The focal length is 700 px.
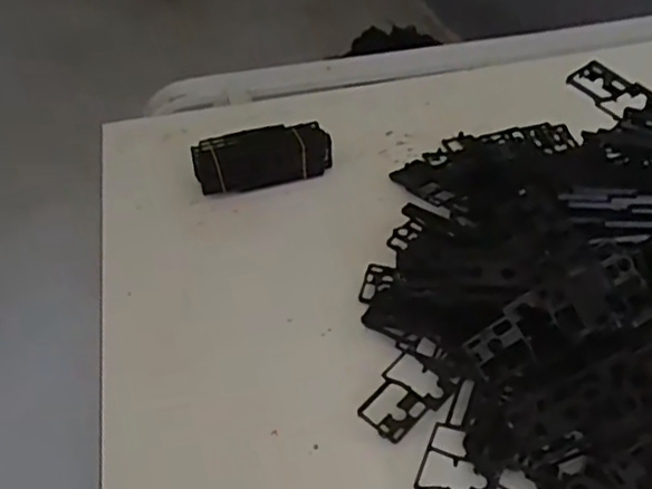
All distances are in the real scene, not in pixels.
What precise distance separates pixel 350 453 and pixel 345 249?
189mm

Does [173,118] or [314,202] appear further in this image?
[173,118]

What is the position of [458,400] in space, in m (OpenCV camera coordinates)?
(0.088, 0.103, 0.469)

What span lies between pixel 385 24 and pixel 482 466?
8.206 feet

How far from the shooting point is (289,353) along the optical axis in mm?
538

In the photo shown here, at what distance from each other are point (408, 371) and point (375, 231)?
0.157 metres

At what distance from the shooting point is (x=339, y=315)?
54.0 centimetres

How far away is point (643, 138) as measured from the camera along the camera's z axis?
0.543m

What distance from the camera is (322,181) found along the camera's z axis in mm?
695

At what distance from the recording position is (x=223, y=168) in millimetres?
665

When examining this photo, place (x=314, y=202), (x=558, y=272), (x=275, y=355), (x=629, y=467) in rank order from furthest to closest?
(x=314, y=202) > (x=275, y=355) > (x=558, y=272) > (x=629, y=467)

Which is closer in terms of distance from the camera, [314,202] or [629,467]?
[629,467]

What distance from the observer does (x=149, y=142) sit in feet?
2.603

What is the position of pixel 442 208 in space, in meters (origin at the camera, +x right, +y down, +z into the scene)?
(0.104, -0.033, 0.631)

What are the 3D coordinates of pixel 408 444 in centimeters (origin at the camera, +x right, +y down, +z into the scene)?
(5.2, 12.8, 45.0)

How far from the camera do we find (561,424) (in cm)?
42.5

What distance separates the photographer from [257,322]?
21.79 inches

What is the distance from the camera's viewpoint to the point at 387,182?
689 mm

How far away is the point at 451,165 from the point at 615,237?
21.9 cm

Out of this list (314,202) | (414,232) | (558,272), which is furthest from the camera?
(314,202)

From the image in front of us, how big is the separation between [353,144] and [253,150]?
0.123m

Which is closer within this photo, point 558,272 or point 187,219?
point 558,272

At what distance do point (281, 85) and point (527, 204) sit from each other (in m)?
0.526
